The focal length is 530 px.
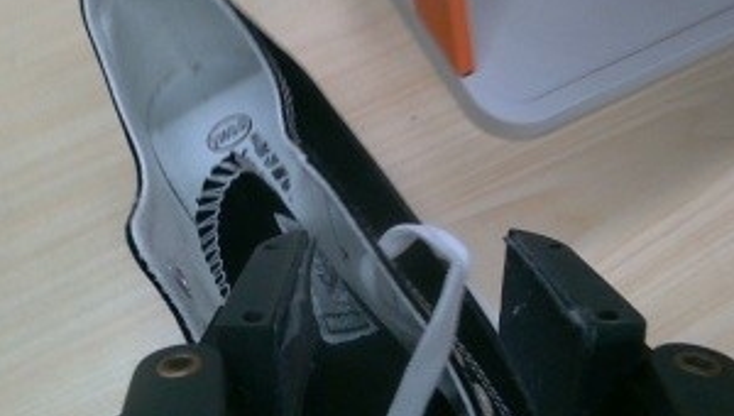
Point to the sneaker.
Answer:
(206, 130)

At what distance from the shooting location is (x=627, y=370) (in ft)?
0.240

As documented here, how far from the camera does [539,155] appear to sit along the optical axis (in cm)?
22.0

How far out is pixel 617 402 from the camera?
0.074m

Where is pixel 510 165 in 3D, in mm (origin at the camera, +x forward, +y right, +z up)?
(218, 58, 17)

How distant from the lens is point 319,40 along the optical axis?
239 millimetres

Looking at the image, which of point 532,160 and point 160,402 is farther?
point 532,160

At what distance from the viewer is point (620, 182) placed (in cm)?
21.5

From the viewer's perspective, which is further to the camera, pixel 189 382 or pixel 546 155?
pixel 546 155

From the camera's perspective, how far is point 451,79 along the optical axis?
0.745 ft

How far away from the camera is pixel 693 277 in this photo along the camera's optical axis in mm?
200

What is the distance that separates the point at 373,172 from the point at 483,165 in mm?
46

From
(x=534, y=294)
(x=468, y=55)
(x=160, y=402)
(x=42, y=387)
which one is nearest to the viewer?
(x=160, y=402)

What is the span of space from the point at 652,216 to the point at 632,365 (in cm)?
15.7

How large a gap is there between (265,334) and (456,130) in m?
0.167

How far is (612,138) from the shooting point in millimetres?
223

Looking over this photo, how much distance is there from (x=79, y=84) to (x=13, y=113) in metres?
0.029

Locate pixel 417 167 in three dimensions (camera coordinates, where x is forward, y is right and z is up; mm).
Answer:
(218, 20, 16)
